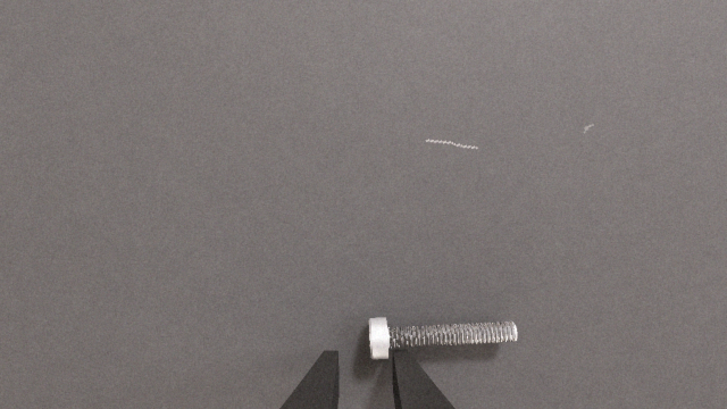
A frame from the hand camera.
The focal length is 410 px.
1. Give me the depth of the spot at (390, 74). [mm] A rough figure will do. Format: JSON
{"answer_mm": 110}
2. Let me know the depth of the bolt at (436, 335). [mm] A rough figure will do. Format: JSON
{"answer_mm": 117}
3. From the camera, how far is the spot at (720, 194) in mm? A rough figure will do. Format: JSON
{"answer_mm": 118}
4. What's the length of the vector from the bolt at (436, 335) to the spot at (390, 74) in mm? A rough figure will do. Format: JSON
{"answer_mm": 74}
5. What's the camera's distance to the spot at (701, 275) in mm? A rough figure will do. Format: JSON
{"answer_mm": 123}
6. Camera distance of the spot at (14, 138) in mm? A rough figure will do. Format: JSON
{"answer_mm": 111}
7. Less than 55 millimeters between the lens and the spot at (311, 114)? Format: JSON
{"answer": false}
